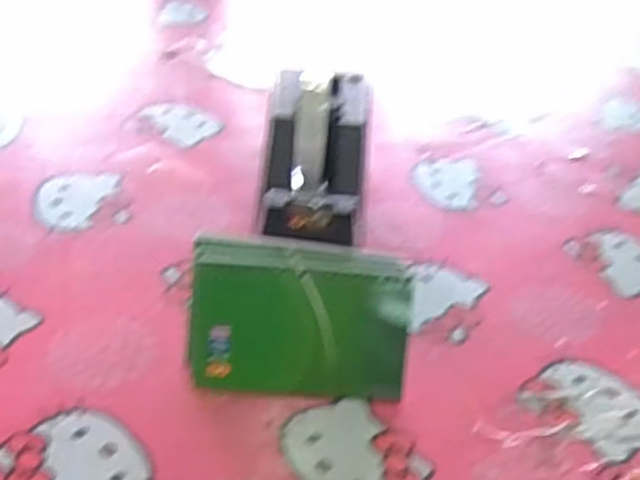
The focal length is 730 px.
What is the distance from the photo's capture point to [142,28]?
35.22 inches

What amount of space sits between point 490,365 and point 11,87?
547 millimetres

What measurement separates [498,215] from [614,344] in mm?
157

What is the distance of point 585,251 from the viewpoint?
59.6cm

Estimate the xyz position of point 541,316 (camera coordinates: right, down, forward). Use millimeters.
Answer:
(159, 56, 527)

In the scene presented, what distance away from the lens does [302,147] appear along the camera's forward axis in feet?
1.665

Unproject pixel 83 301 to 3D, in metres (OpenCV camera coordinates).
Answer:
(-0.163, 0.042, 0.501)

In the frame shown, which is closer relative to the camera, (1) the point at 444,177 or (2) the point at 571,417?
(2) the point at 571,417

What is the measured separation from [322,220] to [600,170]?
0.364 meters

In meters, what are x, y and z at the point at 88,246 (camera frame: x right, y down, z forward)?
(-0.173, 0.006, 0.548)

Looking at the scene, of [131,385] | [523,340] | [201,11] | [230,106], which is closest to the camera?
[131,385]

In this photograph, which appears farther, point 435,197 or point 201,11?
point 201,11

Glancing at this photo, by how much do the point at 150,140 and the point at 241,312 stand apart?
281 millimetres

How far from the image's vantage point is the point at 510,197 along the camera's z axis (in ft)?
2.130

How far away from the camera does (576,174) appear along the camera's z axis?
693mm

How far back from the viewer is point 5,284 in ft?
1.659

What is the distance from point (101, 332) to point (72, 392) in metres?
0.054

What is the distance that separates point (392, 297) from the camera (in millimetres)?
452

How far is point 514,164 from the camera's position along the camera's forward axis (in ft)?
2.284

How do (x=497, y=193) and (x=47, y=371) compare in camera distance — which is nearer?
(x=47, y=371)

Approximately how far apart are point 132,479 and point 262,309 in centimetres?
12.5

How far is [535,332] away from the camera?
514 mm

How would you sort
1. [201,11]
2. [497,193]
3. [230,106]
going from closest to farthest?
[497,193], [230,106], [201,11]
